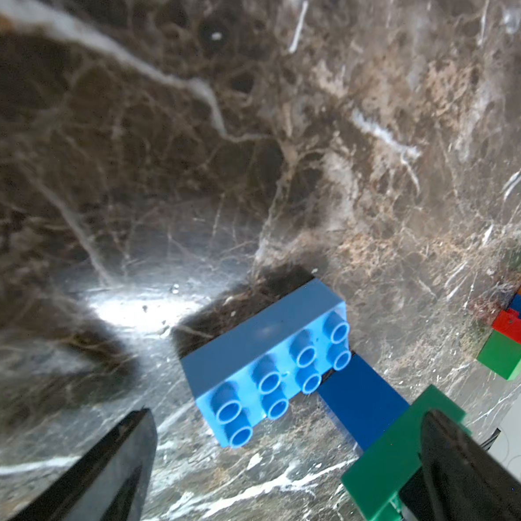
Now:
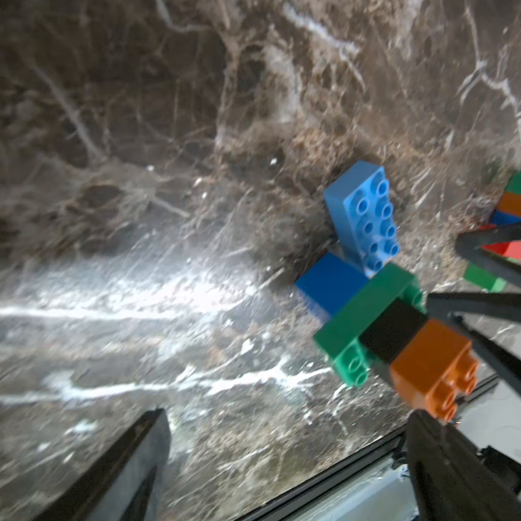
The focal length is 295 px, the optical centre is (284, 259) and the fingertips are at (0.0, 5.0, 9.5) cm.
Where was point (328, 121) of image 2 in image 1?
[377, 226]
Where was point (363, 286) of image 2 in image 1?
[402, 413]
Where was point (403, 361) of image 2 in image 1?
out of view
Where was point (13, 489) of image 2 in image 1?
out of view
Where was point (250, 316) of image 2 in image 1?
[263, 429]
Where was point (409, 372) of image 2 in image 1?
out of view
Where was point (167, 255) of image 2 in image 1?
[180, 382]
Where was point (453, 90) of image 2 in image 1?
[499, 187]
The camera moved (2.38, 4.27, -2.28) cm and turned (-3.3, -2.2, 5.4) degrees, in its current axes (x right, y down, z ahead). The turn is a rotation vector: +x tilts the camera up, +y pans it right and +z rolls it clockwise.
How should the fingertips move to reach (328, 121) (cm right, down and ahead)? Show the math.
In image 1: (377, 226)
Lens distortion: small, but non-square pixels can throw off triangulation
Estimated depth ≈ 15.9 cm
Right of the camera ≈ 2.4 cm
Down from the camera ≈ -7.0 cm
Offset = (right, down, depth) - fingertips = (2.4, -7.0, 15.9) - (0.0, 5.0, 9.5) = (2.4, -12.0, 6.4) cm
Between the fingers? no
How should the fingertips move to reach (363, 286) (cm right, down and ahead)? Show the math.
In image 1: (402, 413)
Lens distortion: small
With the camera's turn undone = (402, 413) rotated by (3.3, 2.2, -5.4) degrees = (425, 382)
Shift in y = 382 - 286 = 96 px
Pixels from centre = 382 - 259 = 123 px
Depth = (focal length · move down - pixels from centre · move ahead) / shift = (295 · 4.27 - 123 · (-2.28)) / 96 = (1259.65 - (-280.44)) / 96 = 1540.09 / 96 = 16.0 cm
Right of the camera = (x - centre x) · depth / focal length = (363 - 284) · 16.0 / 295 = 4.3 cm
Down from the camera = (y - centre y) · depth / focal length = (286 - 259) · 16.0 / 295 = 1.5 cm
Offset = (right, down, depth) - fingertips = (4.3, 1.5, 16.0) - (0.0, 5.0, 9.5) = (4.3, -3.5, 6.5) cm
Between the fingers? no
